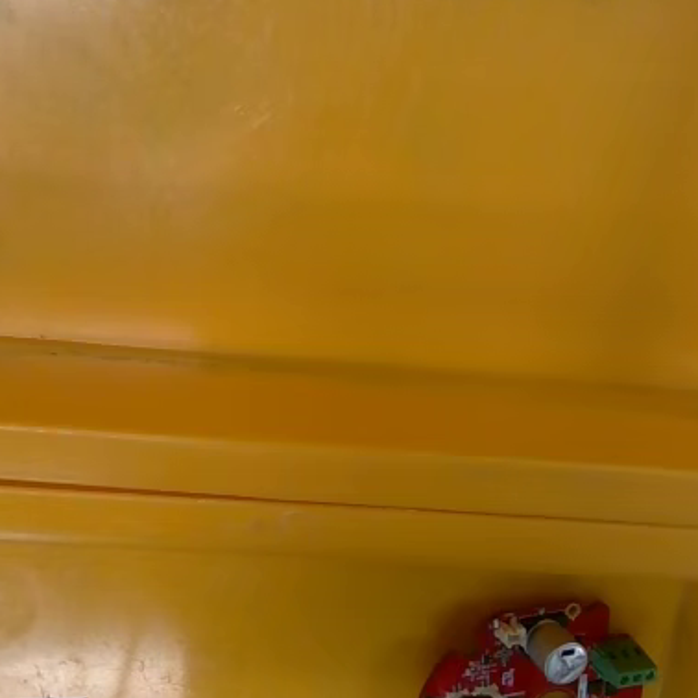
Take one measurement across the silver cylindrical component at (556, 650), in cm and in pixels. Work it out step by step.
Real size ~ 1.5 cm
Edge pixels: (541, 667), (572, 635)
Size in the image = sqrt((572 - 541)**2 + (667 - 635)**2) = 45 px
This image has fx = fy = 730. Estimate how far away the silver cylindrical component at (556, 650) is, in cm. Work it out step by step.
Distance from the camera = focal length * real size / size in the image = 730 * 1.5 / 45 = 24.3 cm
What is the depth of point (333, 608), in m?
0.259
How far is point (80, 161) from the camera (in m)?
0.218
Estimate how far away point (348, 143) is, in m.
0.218
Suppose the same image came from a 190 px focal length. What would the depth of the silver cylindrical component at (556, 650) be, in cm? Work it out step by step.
Distance from the camera = focal length * real size / size in the image = 190 * 1.5 / 45 = 6.3 cm
